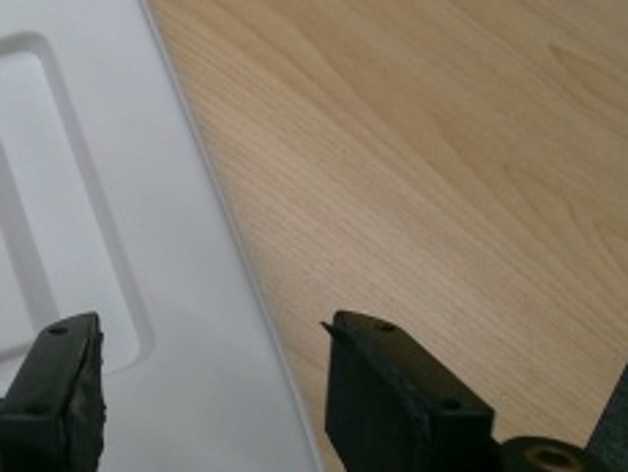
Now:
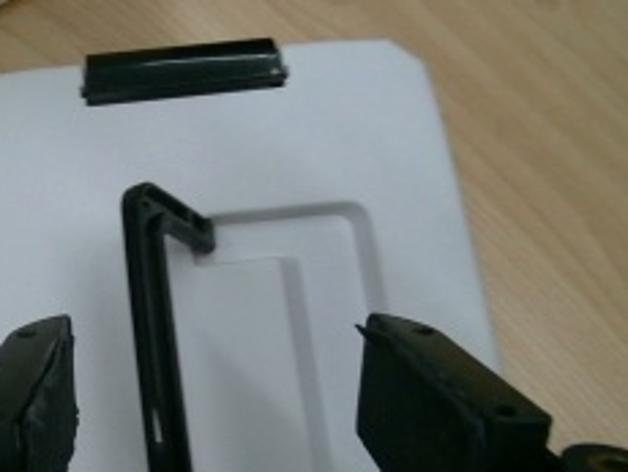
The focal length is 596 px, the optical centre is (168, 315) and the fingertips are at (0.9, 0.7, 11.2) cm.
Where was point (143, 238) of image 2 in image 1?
out of view
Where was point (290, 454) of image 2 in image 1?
out of view
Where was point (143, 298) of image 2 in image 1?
out of view
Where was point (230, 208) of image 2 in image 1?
out of view
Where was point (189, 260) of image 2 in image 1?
out of view
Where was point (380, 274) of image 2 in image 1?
[71, 101]
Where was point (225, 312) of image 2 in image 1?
out of view
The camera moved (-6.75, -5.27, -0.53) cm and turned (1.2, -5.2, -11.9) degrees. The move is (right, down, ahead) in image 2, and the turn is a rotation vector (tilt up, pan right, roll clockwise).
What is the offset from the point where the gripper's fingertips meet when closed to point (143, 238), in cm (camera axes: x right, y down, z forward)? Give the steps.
In image 1: out of view, so can't triangulate
Depth ≈ 14.6 cm
Right of the camera = (x − centre x) × depth ÷ focal length = (143 − 168) × 14.6 ÷ 596 = -0.6 cm
Down from the camera = (y − centre y) × depth ÷ focal length = (238 − 315) × 14.6 ÷ 596 = -1.9 cm
Offset = (right, down, depth) − fingertips = (-0.6, -1.9, 14.6) − (0.9, 0.7, 11.2) = (-1.5, -2.6, 3.4) cm
If I closed now, would that point be between the fingertips? no
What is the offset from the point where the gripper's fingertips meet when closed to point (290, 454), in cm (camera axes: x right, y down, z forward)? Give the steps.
In image 1: out of view, so can't triangulate
Depth ≈ 18.0 cm
Right of the camera = (x − centre x) × depth ÷ focal length = (290 − 168) × 18.0 ÷ 596 = 3.7 cm
Down from the camera = (y − centre y) × depth ÷ focal length = (454 − 315) × 18.0 ÷ 596 = 4.2 cm
Offset = (right, down, depth) − fingertips = (3.7, 4.2, 18.0) − (0.9, 0.7, 11.2) = (2.8, 3.5, 6.8) cm
If I closed now, would that point be between the fingertips? no
